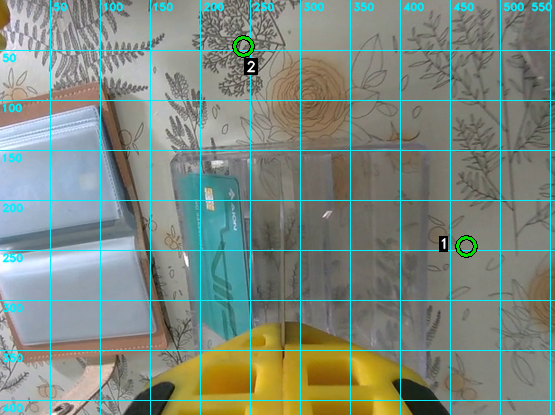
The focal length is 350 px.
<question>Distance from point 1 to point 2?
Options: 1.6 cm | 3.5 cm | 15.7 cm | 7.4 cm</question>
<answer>15.7 cm</answer>
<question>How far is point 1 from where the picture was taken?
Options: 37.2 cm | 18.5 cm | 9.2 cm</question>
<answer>18.5 cm</answer>
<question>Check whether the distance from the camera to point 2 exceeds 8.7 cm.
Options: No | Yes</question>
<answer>Yes</answer>
